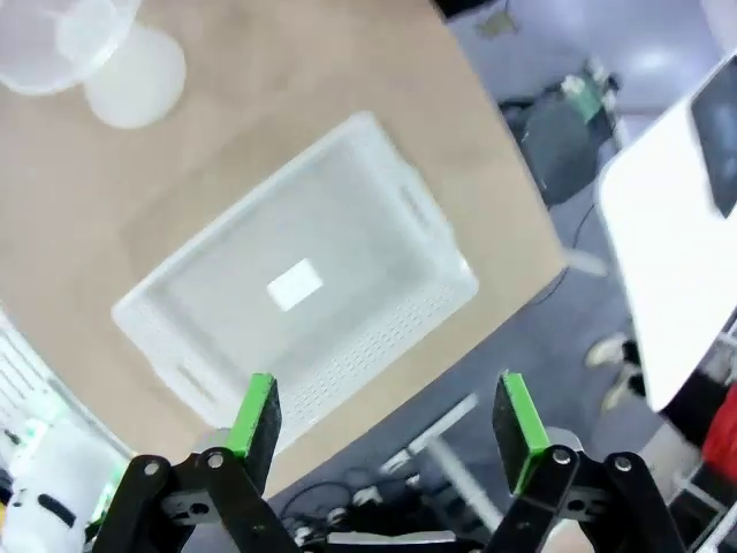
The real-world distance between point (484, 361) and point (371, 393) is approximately 1275 mm.
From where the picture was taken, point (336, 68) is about 392 mm away.
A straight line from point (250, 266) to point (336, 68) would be 225 mm long.
